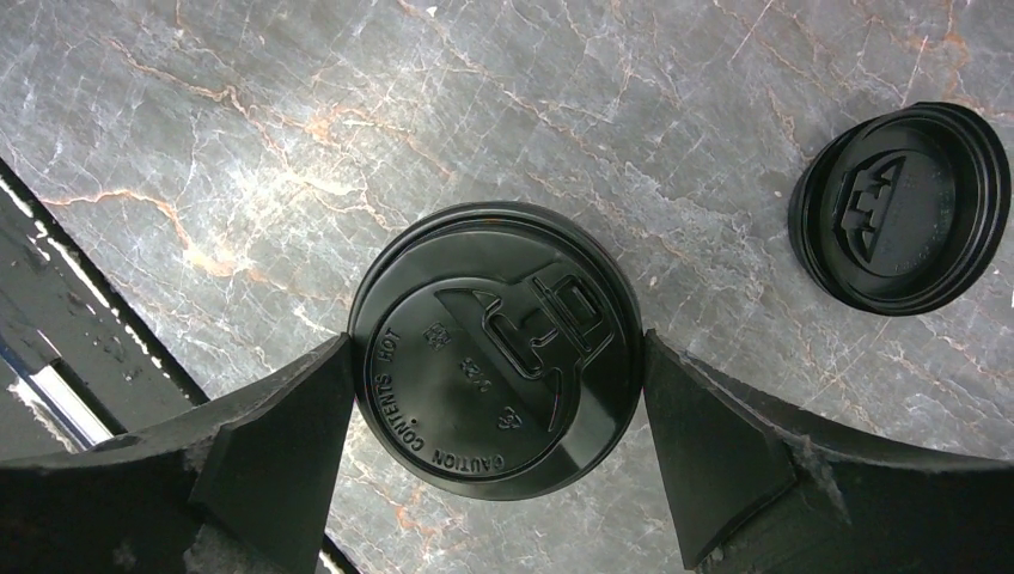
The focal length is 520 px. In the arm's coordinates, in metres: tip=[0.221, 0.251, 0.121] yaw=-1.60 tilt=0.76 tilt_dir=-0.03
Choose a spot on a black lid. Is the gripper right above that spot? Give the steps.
Black lid: at (494, 322)
Where the gripper would land: (498, 346)
Error right in the image ≈ -0.001 m
Error up in the image ≈ 0.009 m
Image right, in the arm's axes = (cos(yaw), sin(yaw)) = (cos(-1.60), sin(-1.60)) = (-0.029, -1.000)
Image up, in the arm's axes = (-sin(yaw), cos(yaw)) = (1.000, -0.029)
Move = error right · image right + error up · image up = -0.001 · (-0.029, -1.000) + 0.009 · (1.000, -0.029) = (0.009, 0.001) m
Goal = tip + move = (0.221, 0.251) + (0.009, 0.001) = (0.230, 0.252) m
Length of the move = √(0.009² + 0.001²) = 0.009 m
Lined up (within 0.02 m)? 0.009 < 0.02, so yes
